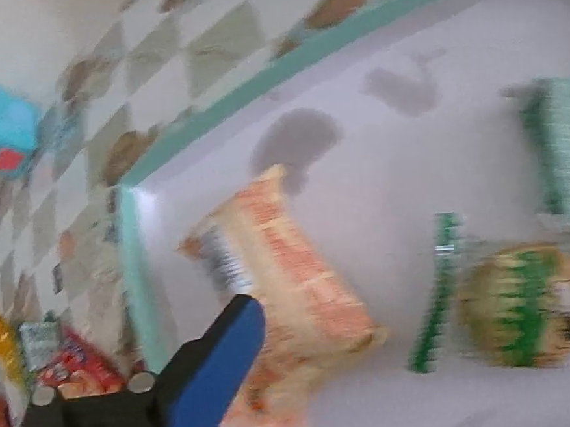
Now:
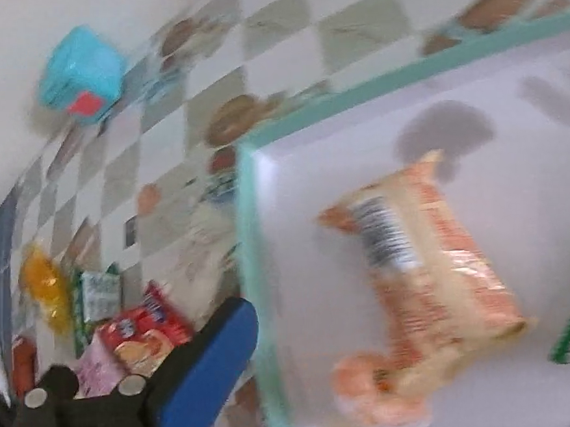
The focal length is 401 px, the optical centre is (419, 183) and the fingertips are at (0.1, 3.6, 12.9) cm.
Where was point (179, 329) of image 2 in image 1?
[100, 366]
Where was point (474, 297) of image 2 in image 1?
[314, 314]
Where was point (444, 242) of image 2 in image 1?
[280, 262]
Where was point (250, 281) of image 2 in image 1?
[140, 315]
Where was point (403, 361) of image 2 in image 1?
[263, 381]
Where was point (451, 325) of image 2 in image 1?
[296, 344]
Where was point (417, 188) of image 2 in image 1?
[251, 210]
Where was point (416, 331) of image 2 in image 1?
[265, 352]
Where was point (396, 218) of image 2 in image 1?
[231, 243]
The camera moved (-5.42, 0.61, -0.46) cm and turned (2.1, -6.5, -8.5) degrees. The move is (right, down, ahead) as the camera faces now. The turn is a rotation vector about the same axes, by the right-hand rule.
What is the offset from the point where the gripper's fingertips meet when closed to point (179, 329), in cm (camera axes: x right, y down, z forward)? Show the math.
Same point in image 1: (100, 366)
Lens distortion: too large to triangulate
Depth: about 19.7 cm
Right of the camera: about -14.4 cm
Down from the camera: about 8.7 cm
From the fingertips = (right, down, depth) - fingertips = (-14.4, 8.7, 19.7) - (0.1, 3.6, 12.9) = (-14.5, 5.1, 6.8) cm
Between the fingers? no
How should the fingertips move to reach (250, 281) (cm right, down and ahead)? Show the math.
Same point in image 1: (140, 315)
Lens distortion: too large to triangulate
Depth: about 19.1 cm
Right of the camera: about -8.8 cm
Down from the camera: about 5.1 cm
From the fingertips = (right, down, depth) - fingertips = (-8.8, 5.1, 19.1) - (0.1, 3.6, 12.9) = (-8.9, 1.5, 6.2) cm
Between the fingers? no
